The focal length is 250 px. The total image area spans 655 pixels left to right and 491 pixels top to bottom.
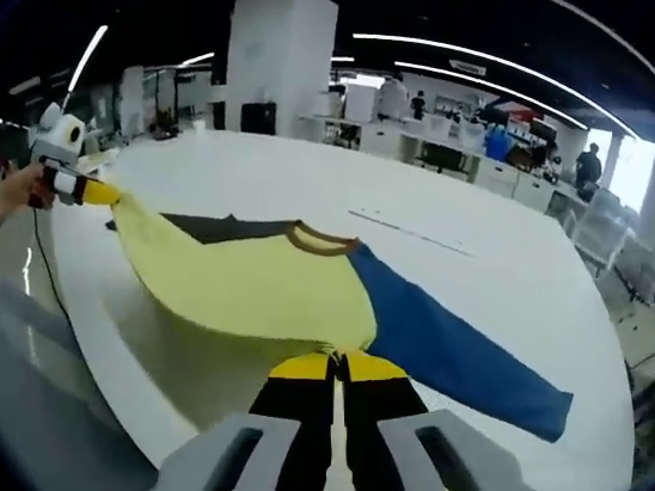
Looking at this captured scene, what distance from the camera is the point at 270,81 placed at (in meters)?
2.490

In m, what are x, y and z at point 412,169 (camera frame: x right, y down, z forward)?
(0.352, -0.318, 0.975)

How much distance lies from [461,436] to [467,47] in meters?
5.460

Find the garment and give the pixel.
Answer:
[249,283]

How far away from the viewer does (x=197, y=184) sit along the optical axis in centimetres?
65.3

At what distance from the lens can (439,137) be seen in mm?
2057

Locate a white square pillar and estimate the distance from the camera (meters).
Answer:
(279,56), 2.300 meters

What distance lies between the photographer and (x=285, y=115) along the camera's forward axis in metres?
2.672

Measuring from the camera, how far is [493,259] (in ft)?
1.510

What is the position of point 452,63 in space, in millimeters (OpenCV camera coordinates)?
(2946, -4389, 4367)

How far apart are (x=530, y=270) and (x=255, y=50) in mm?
3425

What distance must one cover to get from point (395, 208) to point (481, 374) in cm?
45.2

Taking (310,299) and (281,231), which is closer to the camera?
(310,299)

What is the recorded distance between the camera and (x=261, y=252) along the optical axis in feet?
1.351

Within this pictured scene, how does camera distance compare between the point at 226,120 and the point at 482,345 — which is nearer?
the point at 482,345

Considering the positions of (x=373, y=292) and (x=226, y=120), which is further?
(x=226, y=120)

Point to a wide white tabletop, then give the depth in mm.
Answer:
(464, 265), 433 mm

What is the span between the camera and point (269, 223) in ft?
1.611

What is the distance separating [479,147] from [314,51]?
7.627ft

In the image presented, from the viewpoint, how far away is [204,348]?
0.827 feet
